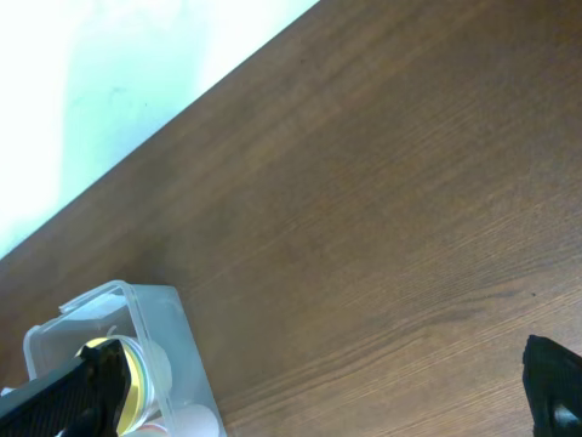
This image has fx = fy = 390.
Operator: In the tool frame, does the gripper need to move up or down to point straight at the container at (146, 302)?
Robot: down
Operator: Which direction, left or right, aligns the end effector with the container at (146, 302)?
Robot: left
